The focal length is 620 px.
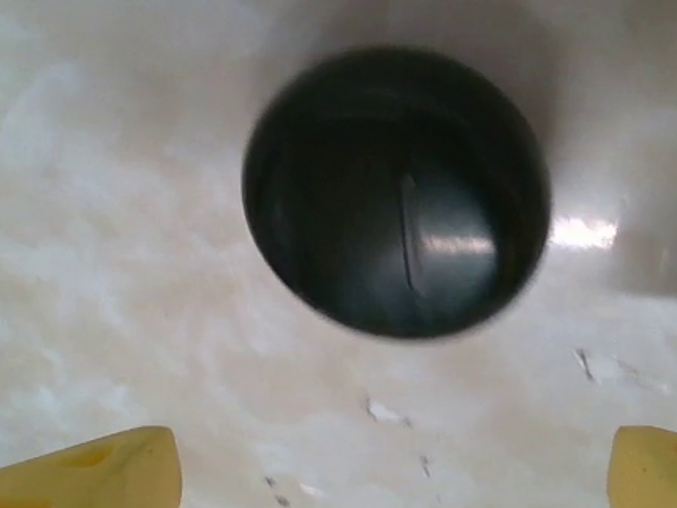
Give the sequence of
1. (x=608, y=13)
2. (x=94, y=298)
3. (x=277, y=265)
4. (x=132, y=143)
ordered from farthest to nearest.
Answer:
1. (x=94, y=298)
2. (x=132, y=143)
3. (x=277, y=265)
4. (x=608, y=13)

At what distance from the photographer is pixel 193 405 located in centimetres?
17.0

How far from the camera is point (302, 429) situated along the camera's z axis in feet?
0.52

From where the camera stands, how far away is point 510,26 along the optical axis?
3.46 inches

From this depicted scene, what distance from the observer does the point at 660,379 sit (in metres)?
0.11

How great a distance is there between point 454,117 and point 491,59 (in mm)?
14

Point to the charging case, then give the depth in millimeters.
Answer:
[394, 192], 89 millimeters

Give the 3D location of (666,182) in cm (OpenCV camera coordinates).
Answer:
(5.1, -1.1, 9.2)

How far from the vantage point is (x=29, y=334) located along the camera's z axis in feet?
0.59

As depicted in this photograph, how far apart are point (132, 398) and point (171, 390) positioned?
0.02 metres

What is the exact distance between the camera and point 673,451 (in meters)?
0.08

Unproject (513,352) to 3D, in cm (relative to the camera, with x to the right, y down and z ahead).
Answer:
(3.5, 1.9, 12.2)

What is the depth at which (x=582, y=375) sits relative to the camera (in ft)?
0.39

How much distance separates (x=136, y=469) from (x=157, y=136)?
6.5cm

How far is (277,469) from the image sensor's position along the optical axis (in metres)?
0.17

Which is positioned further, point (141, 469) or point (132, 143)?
point (132, 143)

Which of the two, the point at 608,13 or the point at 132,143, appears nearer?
the point at 608,13

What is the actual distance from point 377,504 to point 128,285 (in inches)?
3.33
